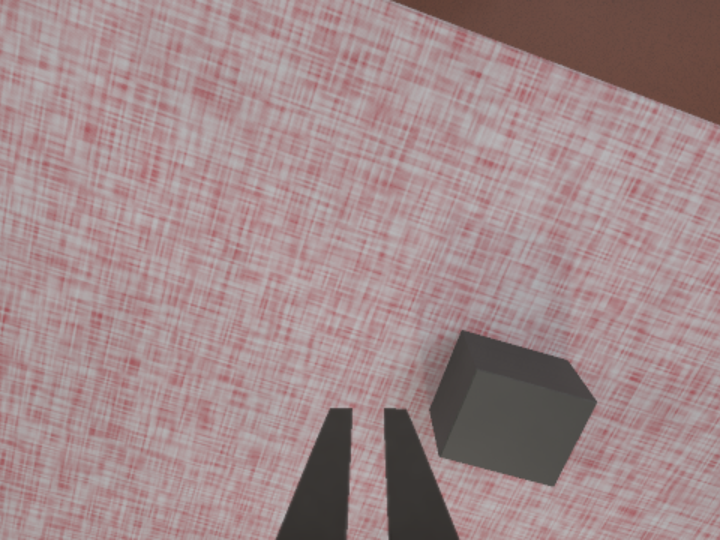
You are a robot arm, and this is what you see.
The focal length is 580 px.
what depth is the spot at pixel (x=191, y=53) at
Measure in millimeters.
About 303 millimeters.
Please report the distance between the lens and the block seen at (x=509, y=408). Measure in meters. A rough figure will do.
0.32 meters.
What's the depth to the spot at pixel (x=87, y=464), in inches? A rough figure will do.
Roughly 15 inches.
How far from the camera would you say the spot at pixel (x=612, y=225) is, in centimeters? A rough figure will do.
33 centimeters, roughly.
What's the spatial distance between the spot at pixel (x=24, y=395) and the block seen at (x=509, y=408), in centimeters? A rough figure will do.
Around 30 centimeters.
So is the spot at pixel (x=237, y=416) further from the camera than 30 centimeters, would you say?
Yep
